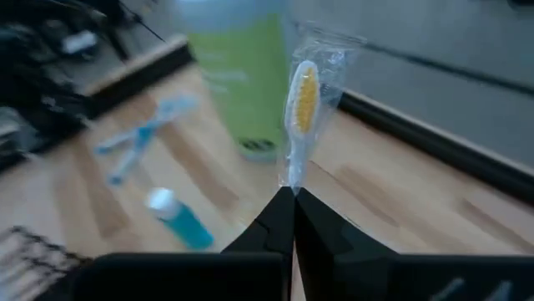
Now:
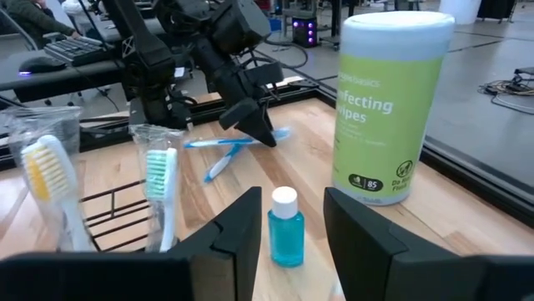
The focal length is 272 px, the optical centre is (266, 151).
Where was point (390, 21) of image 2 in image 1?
out of view
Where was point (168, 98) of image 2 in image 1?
[52, 102]
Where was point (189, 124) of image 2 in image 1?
[87, 121]
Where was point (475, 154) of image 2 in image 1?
[403, 49]
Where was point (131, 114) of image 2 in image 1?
[20, 127]
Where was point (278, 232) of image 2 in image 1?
[172, 227]
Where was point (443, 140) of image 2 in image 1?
[374, 43]
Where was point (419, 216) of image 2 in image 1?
[312, 159]
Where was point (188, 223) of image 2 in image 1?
[104, 234]
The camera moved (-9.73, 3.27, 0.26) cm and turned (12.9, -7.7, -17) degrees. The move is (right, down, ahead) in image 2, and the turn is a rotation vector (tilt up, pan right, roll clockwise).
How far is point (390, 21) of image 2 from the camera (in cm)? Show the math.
Same point in image 1: out of view, so can't triangulate
Estimated depth: about 25.3 cm
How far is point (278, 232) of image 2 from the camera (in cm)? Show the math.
Same point in image 1: (172, 227)
Lens distortion: small
Corrected for the turn = (172, 227) rotated by (-12.9, 7.7, 17) degrees = (178, 265)
Parallax in x = 178 - 278 = -100 px
Pixels from centre = 178 - 266 = -88 px
Depth = (focal length * move right - pixels from centre * move ahead) / parallax = (272 * (-9.73) - (-88) * 0.26) / (-100) = (-2646.56 - (-22.88)) / (-100) = -2623.68 / (-100) = 26.2 cm
